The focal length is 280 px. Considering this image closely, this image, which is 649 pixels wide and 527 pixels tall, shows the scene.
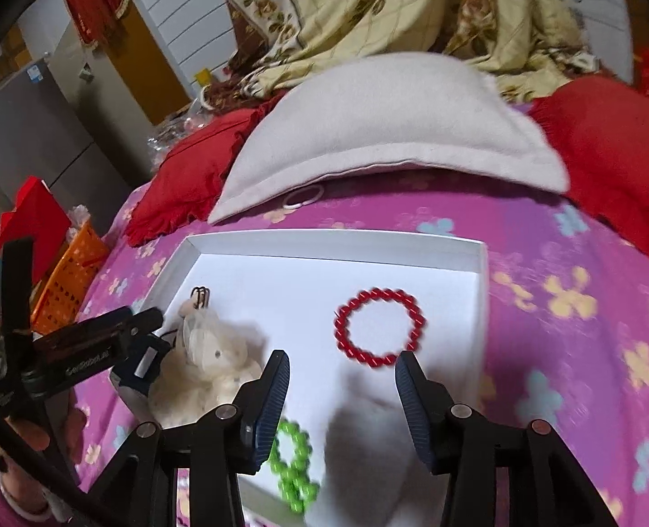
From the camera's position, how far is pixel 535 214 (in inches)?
7.85

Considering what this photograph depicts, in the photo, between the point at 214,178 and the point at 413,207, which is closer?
the point at 413,207

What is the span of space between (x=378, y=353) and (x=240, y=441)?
133mm

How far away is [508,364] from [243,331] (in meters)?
0.216

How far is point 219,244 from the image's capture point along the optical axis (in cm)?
31.9

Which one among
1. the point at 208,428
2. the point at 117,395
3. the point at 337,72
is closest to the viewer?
the point at 208,428

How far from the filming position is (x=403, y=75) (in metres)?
0.255

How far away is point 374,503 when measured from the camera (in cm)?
11.5

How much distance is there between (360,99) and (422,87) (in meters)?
0.067

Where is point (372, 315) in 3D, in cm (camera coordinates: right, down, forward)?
(3.6, 3.9, 20.5)

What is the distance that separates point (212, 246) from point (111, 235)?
51.7 cm

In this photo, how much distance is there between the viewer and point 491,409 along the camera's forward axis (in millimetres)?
130

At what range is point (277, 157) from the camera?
0.997 feet

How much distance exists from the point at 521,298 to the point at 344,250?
150 mm

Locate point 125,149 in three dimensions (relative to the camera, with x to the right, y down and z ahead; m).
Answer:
(-1.237, -0.737, 1.307)

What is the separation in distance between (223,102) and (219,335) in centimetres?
80.0

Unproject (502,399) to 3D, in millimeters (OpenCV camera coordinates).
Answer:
(109, 82, 130)

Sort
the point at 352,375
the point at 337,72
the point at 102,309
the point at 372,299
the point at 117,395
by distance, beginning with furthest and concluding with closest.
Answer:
the point at 102,309 > the point at 337,72 > the point at 117,395 > the point at 372,299 > the point at 352,375

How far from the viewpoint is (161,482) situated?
0.154 ft

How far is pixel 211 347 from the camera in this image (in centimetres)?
18.2

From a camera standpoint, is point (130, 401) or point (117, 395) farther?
point (117, 395)

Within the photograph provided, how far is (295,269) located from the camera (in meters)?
0.265

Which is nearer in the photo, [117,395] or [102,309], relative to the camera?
[117,395]
